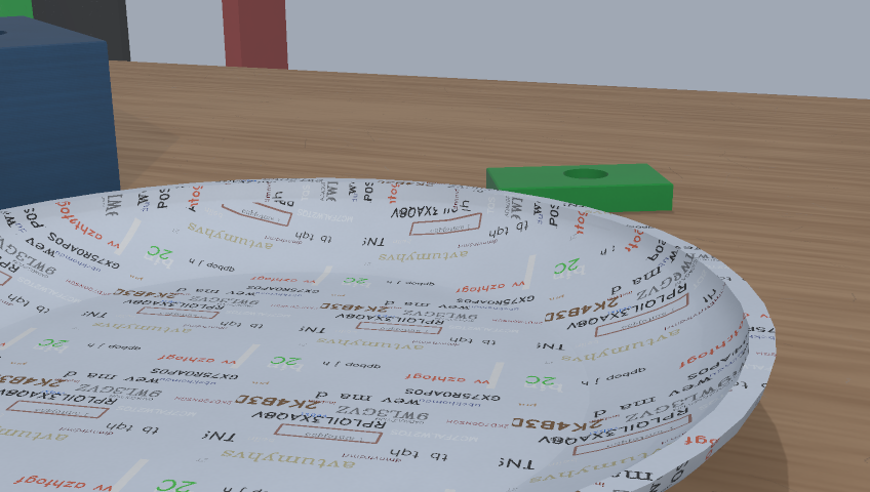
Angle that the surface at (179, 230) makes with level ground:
30 degrees
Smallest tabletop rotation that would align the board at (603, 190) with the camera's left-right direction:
5 degrees
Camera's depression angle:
17 degrees
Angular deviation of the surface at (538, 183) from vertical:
88 degrees
